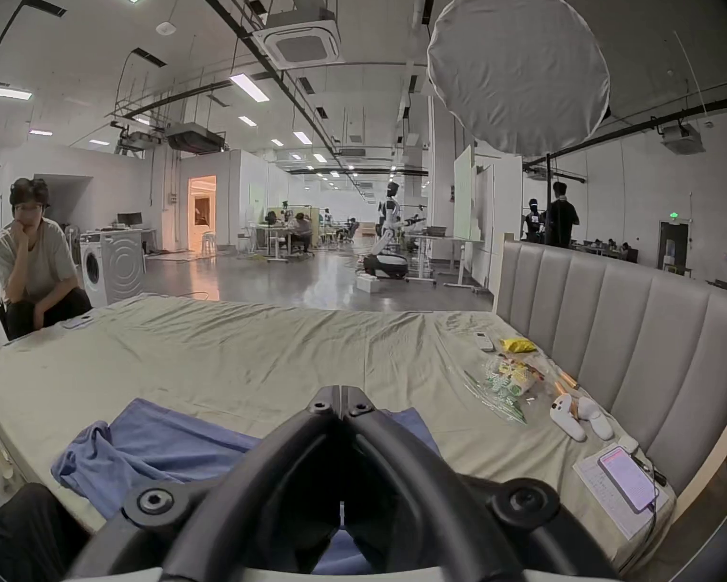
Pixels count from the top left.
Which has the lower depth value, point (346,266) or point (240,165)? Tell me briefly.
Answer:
Point (346,266) is closer.
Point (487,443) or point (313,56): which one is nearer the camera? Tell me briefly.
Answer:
Point (487,443) sits closer.
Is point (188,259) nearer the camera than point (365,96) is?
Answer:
Yes.
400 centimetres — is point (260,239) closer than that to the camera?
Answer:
No.
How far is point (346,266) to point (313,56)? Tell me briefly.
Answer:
I get 375 centimetres.
